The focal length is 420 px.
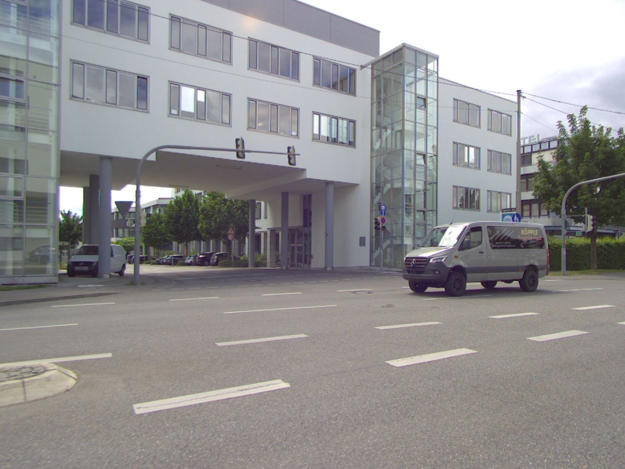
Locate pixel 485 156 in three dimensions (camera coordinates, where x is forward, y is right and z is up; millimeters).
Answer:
(43511, 18013, 7801)

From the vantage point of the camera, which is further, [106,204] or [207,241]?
[207,241]

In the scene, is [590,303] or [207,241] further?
[207,241]

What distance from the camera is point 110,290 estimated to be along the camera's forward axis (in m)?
13.2

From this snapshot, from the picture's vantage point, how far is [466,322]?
757cm

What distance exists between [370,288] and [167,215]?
4791 centimetres

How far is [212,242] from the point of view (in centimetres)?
6717

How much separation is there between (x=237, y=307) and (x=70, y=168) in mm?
24028

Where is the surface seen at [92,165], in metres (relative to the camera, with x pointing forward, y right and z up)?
(26.63, -14.08, 4.22)

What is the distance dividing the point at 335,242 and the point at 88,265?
17.5m

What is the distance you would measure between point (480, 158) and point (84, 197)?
3431 cm

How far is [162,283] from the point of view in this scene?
15.6 metres

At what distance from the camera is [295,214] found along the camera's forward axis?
3796cm

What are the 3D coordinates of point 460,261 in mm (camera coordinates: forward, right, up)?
(13769, 4884, -849)

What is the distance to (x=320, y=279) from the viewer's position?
17.7m

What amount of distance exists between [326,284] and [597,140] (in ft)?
73.5

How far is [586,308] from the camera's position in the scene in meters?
9.37

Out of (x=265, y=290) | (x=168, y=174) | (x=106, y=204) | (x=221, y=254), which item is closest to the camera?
(x=265, y=290)

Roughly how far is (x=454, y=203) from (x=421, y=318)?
100 ft

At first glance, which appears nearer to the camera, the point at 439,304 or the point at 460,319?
the point at 460,319

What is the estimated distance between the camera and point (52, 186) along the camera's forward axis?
1763 centimetres

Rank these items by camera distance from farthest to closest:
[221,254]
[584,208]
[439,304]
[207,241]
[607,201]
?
[207,241] > [221,254] > [584,208] > [607,201] > [439,304]

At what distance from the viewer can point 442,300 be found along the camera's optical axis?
427 inches
